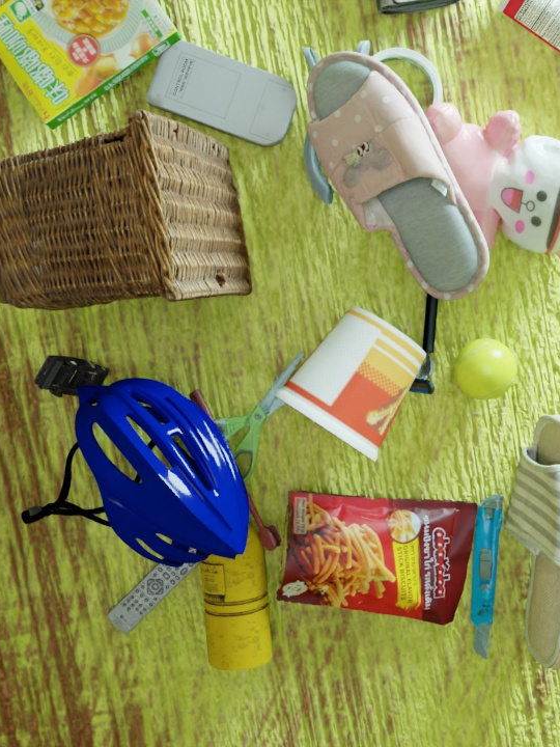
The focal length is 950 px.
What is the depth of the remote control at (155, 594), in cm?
104.7
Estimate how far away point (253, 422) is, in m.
1.019
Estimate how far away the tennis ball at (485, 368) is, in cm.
100.4
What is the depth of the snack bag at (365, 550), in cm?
103.7
